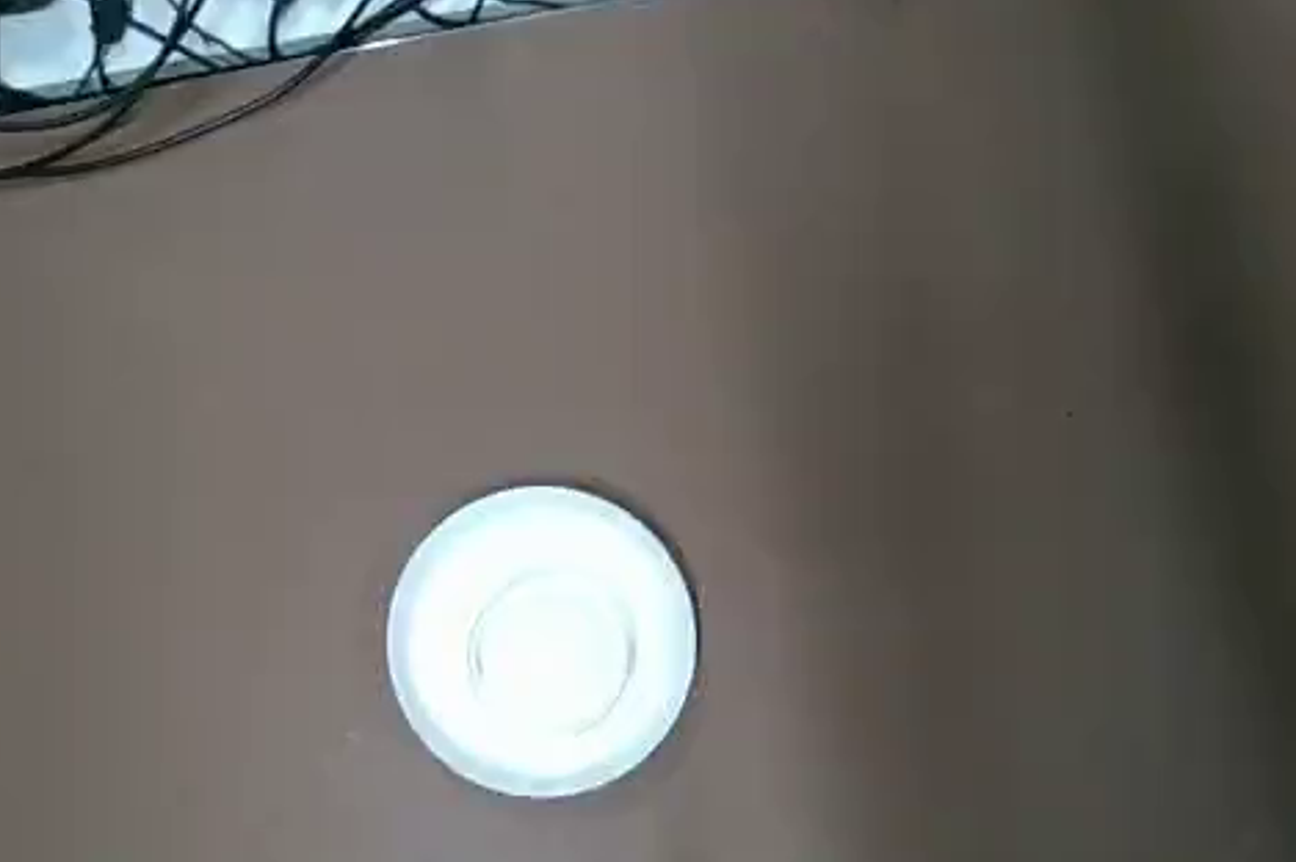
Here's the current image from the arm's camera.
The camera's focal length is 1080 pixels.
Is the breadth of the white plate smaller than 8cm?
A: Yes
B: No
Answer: B
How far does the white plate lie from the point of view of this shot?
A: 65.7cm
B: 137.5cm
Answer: A
